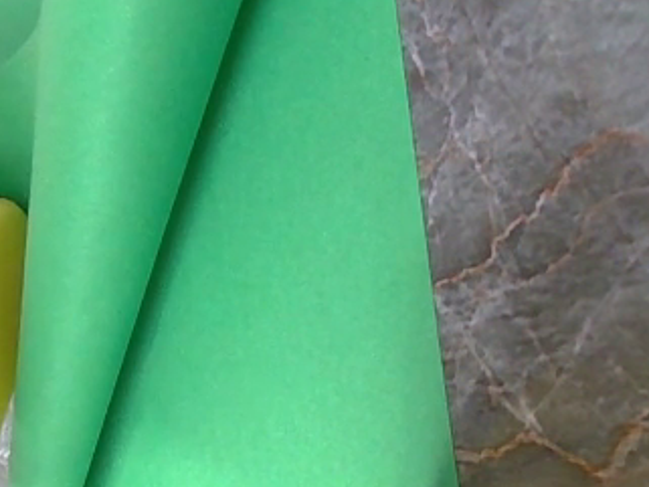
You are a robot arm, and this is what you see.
Q: Of the point at (15, 283) and the point at (316, 152), which is a longer way from the camera?
A: The point at (15, 283).
Q: Can you tell me whether the point at (627, 79) or the point at (193, 116) is closer to the camera?
A: The point at (627, 79).
Q: need distance the point at (229, 192) to the point at (136, 277)
A: 1.9 centimeters.
